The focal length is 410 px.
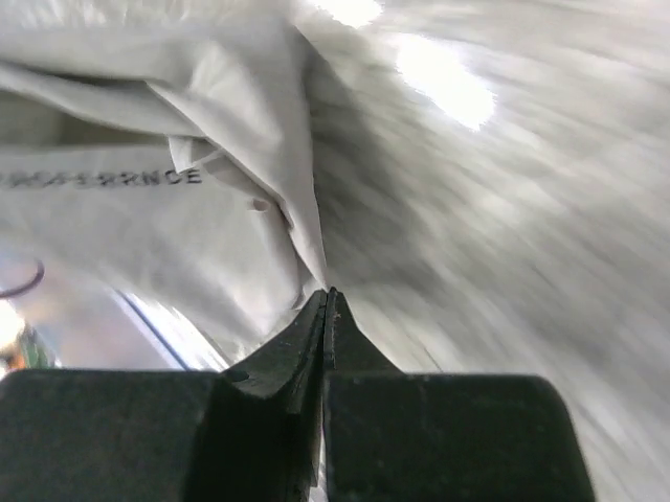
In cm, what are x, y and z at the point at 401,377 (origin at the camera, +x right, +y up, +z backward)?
(0.5, -1.1, -3.4)

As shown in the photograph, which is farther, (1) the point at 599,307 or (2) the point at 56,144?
(2) the point at 56,144

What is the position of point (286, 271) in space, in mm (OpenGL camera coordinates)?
(-28, -11, -207)

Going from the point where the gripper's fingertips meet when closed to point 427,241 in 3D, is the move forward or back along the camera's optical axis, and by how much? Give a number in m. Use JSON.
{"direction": "forward", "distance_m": 0.026}

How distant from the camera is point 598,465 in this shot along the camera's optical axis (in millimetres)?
172

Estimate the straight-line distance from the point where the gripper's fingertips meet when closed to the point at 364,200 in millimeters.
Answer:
57

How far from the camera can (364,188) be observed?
18.4 cm

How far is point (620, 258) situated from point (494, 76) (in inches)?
2.88

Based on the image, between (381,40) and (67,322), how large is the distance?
1.975 ft

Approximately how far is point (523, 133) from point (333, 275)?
4.62 inches

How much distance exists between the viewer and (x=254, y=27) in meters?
0.173

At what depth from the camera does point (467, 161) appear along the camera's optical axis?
0.498 ft

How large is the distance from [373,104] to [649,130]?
9.3cm

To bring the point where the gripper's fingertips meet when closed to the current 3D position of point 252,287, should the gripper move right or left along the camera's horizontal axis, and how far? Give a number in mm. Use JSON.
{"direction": "left", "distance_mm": 42}

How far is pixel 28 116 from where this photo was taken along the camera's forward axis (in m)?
0.193

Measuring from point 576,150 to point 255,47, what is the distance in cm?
12.6

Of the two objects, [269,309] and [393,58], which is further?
[269,309]

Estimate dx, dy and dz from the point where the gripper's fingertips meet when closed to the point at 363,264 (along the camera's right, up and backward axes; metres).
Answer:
(0.016, 0.011, -0.053)

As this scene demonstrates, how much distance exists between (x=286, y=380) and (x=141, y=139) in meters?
0.174

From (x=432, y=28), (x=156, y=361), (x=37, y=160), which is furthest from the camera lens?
(x=156, y=361)

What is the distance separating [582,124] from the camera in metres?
0.126

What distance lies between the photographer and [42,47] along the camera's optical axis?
0.181 metres

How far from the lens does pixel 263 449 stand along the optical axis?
0.172 feet

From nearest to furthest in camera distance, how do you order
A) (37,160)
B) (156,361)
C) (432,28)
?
1. (432,28)
2. (37,160)
3. (156,361)

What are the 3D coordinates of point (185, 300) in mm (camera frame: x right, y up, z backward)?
(-84, -28, -220)

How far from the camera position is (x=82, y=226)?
0.206 metres
